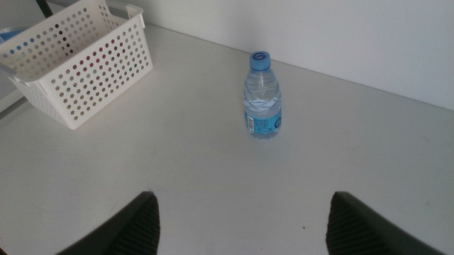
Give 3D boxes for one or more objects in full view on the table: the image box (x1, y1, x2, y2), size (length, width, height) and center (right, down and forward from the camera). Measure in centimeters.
- clear plastic water bottle: [243, 51, 282, 139]; [5.3, 4.6, 16.7]; [5.9, -3.8, 53.4] cm

